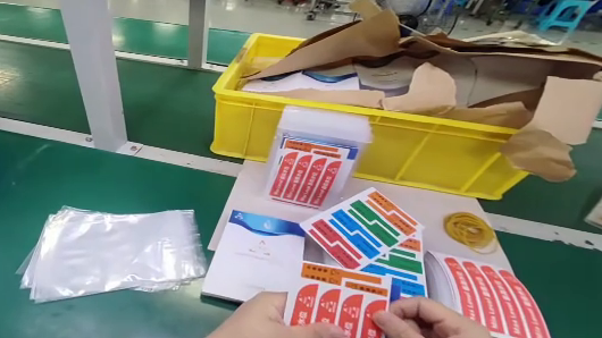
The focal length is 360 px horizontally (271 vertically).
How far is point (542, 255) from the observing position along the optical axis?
1.890 ft

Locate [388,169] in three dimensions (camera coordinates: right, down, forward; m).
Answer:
(0.130, -0.003, 0.609)

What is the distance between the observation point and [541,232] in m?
0.61

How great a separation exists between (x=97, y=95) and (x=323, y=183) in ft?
1.15

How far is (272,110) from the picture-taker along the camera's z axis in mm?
504

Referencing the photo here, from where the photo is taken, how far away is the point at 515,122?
1.732 feet

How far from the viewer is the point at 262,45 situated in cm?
73.1

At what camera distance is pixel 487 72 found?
23.93 inches

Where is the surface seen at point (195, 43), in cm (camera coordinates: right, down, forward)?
(-25.5, -40.6, 79.5)

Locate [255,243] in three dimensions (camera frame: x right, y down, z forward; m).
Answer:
(-0.057, 0.117, 0.447)

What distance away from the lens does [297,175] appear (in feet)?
1.64

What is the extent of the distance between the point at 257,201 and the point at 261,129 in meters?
0.14

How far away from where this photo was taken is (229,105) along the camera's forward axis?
50.7 centimetres

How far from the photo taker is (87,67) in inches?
15.43

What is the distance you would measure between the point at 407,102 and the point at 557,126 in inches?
6.07

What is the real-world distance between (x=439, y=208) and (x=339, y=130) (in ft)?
0.74

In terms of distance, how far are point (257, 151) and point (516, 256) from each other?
38.4 cm
